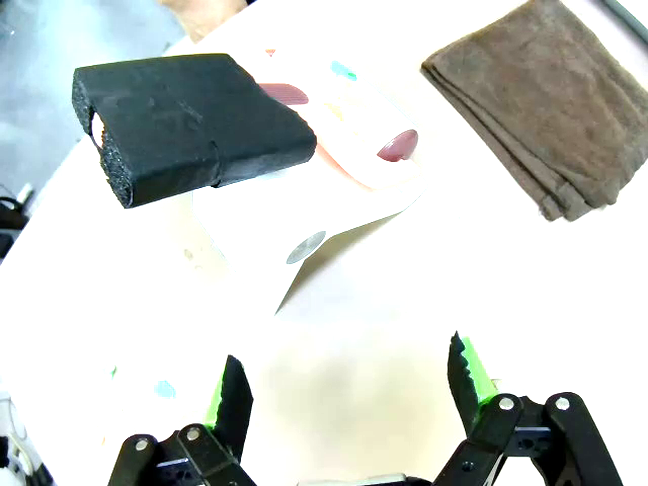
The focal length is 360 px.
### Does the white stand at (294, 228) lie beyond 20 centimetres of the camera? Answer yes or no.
no

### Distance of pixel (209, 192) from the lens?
22.9 centimetres

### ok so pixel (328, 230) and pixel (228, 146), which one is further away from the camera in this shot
pixel (328, 230)

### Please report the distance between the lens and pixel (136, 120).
11.1 centimetres

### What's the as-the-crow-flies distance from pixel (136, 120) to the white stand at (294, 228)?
7.7 centimetres

